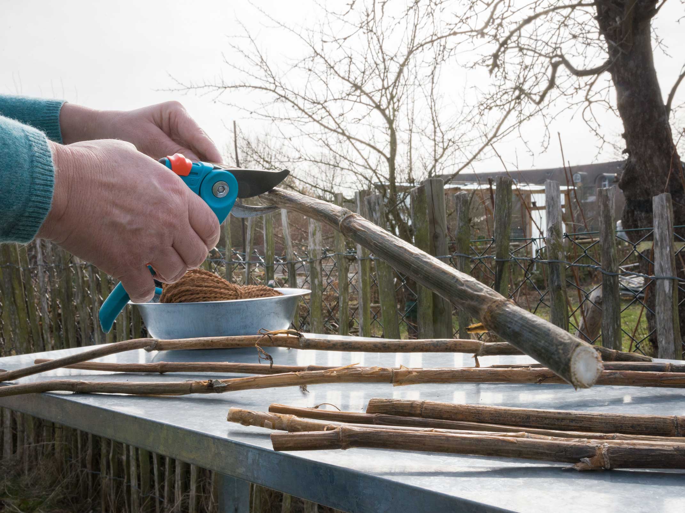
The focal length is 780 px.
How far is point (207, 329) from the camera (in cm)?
99.4
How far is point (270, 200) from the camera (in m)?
0.858
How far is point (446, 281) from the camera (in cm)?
62.7
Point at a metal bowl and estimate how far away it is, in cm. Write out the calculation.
Location: (221, 316)
Edge pixels: (146, 323), (310, 293)
Span in the image = √((310 - 146)² + (323 - 293)²) = 167 px
True span ≈ 21.4 cm
Depth = focal length · true span / span in the image = 780 · 21.4 / 167 = 100.0 cm
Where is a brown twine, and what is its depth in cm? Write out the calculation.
Location: (210, 289)
Edge pixels: (162, 288), (281, 293)
Span in the image = √((281 - 162)² + (293 - 288)²) = 119 px
True span ≈ 15.9 cm
Depth = focal length · true span / span in the image = 780 · 15.9 / 119 = 104.2 cm
